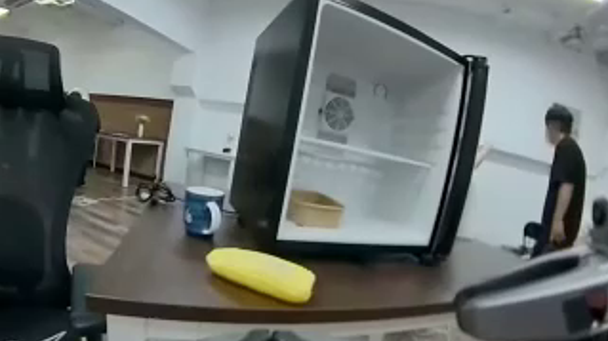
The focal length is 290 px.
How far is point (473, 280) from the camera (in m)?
0.538
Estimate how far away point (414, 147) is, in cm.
67.2
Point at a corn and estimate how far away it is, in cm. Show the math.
Location: (260, 271)
Endpoints: (206, 255), (313, 290)
Size in pixels = √((313 - 206)² + (290 - 255)²) = 113 px
Real size ≈ 16.3 cm
Distance from the camera = focal length · real size / size in pixels = 290 · 16.3 / 113 = 41.8 cm
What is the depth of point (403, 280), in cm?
50.2
